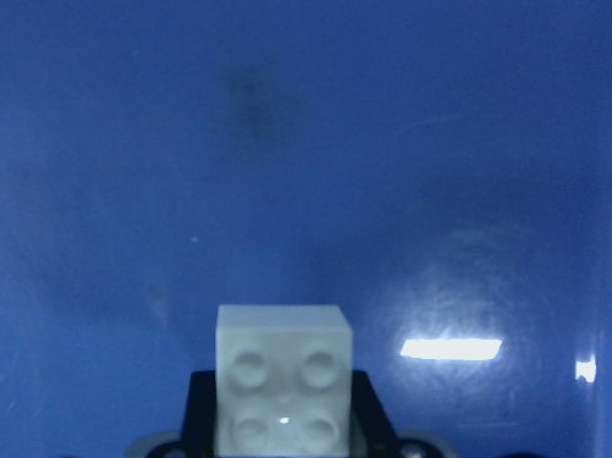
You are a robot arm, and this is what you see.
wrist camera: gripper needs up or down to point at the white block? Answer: Up.
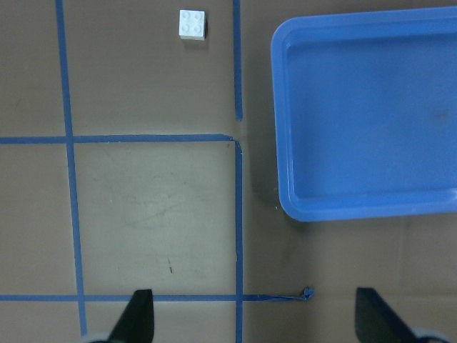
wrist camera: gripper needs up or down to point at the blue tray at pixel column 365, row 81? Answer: Up.
